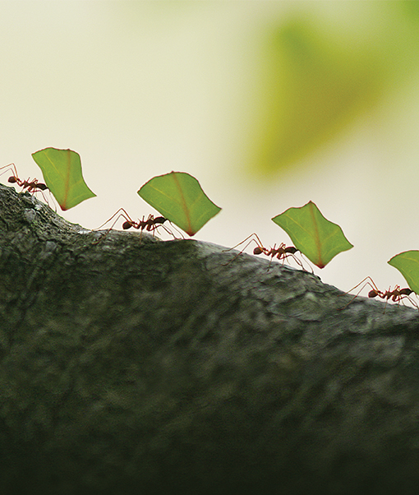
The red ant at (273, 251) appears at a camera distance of 13 centimeters.
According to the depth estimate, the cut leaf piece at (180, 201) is 12 centimeters from the camera.
